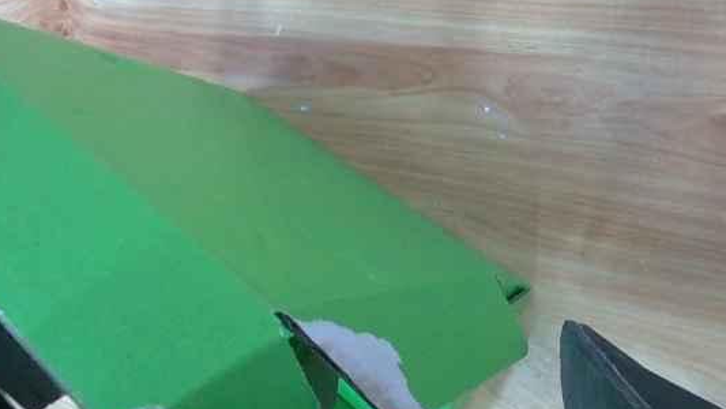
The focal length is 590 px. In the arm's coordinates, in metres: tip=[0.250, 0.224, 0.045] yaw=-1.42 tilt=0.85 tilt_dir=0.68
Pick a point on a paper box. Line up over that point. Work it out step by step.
Paper box: at (166, 240)
Spot straight below the gripper: (484, 310)
Error right in the picture ≈ -0.001 m
Error up in the picture ≈ 0.033 m
Picture right, in the arm's axes = (cos(yaw), sin(yaw)) = (cos(-1.42), sin(-1.42)) = (0.150, -0.989)
Picture up, in the arm's axes = (-sin(yaw), cos(yaw)) = (0.989, 0.150)
Move = error right · picture right + error up · picture up = -0.001 · (0.150, -0.989) + 0.033 · (0.989, 0.150) = (0.032, 0.006) m
New position = tip + move = (0.250, 0.224) + (0.032, 0.006) = (0.282, 0.230) m
Length of the move = √(0.032² + 0.006²) = 0.033 m
Lined up before moving (within 0.02 m)? 0.033 ≥ 0.02, so no
